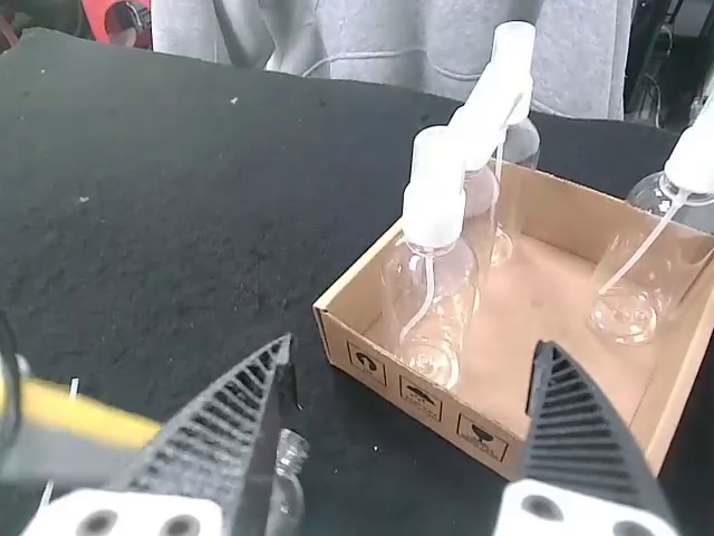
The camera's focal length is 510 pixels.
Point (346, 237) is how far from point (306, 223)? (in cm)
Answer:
About 3.1 cm.
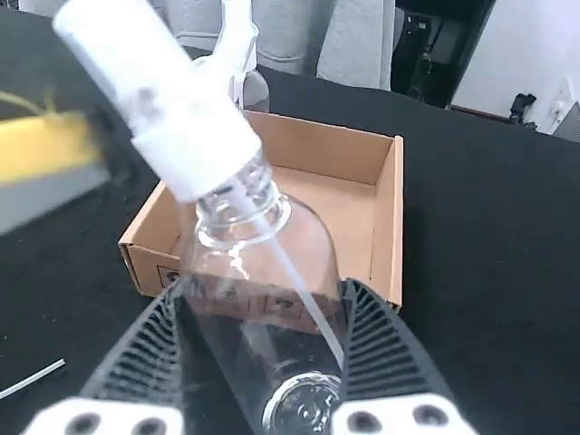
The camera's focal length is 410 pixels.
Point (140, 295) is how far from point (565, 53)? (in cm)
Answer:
About 118.1 cm.
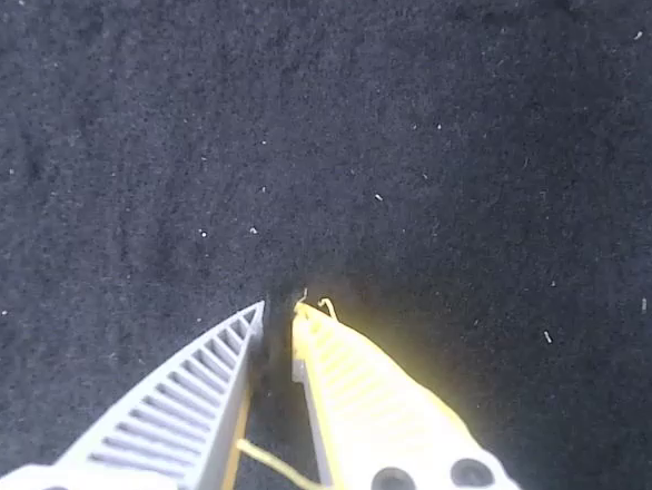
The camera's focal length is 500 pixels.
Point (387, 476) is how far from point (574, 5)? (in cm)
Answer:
About 13.8 cm.
